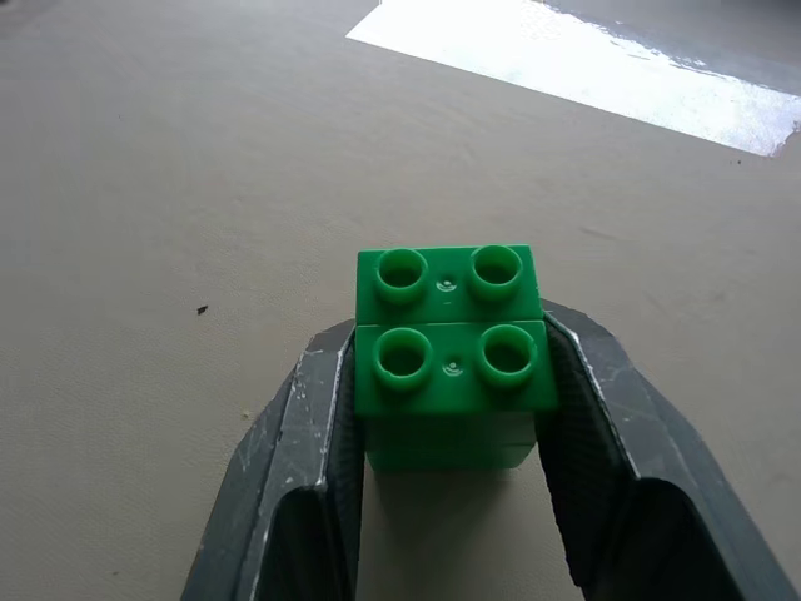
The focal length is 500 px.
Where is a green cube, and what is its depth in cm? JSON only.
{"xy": [454, 374], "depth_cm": 7.5}
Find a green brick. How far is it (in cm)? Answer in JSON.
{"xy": [452, 293], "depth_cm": 8.3}
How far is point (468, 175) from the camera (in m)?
0.15
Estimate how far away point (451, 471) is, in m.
0.10
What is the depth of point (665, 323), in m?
0.12
